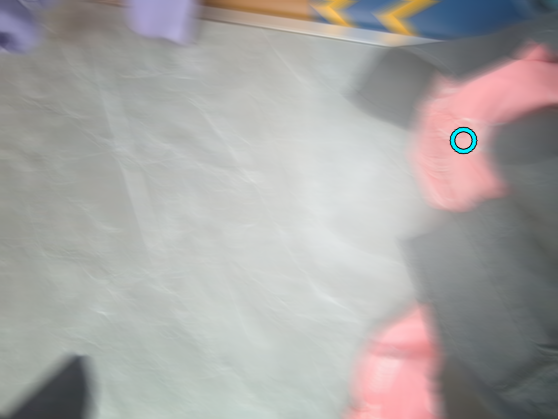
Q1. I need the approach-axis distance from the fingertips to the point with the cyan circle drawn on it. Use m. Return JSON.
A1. {"value_m": 0.228}

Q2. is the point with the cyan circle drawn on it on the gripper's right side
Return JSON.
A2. {"value": true}

